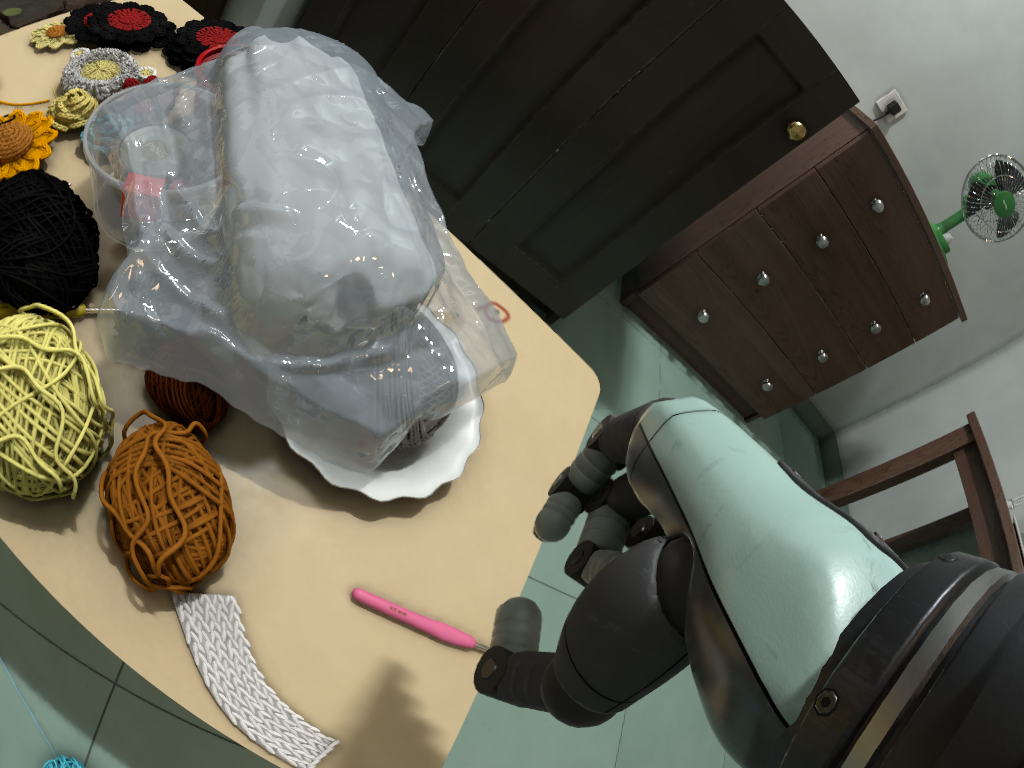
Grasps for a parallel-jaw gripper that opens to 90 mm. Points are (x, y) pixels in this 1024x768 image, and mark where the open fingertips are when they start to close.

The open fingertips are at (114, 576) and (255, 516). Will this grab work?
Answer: Yes

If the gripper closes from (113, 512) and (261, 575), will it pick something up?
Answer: No

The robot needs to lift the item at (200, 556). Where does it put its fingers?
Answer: [[92, 521], [241, 485]]

